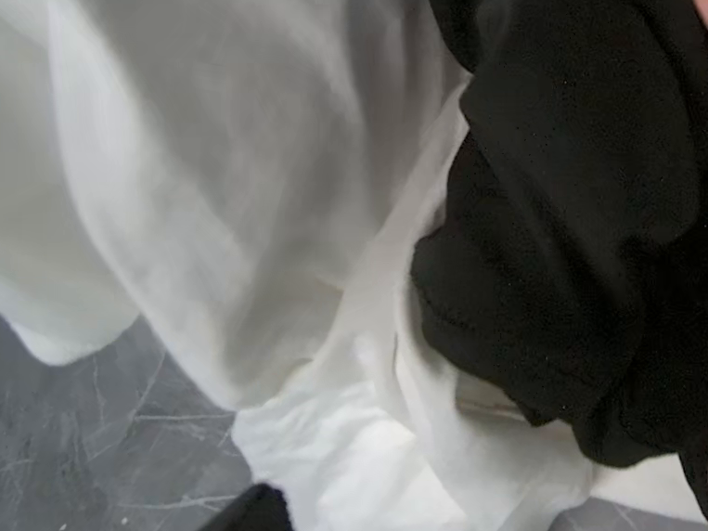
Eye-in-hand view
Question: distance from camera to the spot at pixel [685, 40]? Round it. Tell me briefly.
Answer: The spot at pixel [685, 40] sits 0.14 m from the camera.

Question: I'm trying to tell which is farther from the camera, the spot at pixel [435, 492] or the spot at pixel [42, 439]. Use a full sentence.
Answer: Between the spot at pixel [42, 439] and the spot at pixel [435, 492], the one that lies farther from the camera is the spot at pixel [42, 439].

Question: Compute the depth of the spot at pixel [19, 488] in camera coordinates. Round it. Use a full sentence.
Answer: Seen from the camera, the spot at pixel [19, 488] lies at a depth of 0.44 m.

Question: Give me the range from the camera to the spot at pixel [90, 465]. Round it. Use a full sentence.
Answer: The spot at pixel [90, 465] has a depth from the camera of 0.42 m.

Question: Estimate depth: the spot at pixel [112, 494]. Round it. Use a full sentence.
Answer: Seen from the camera, the spot at pixel [112, 494] lies at a depth of 0.40 m.

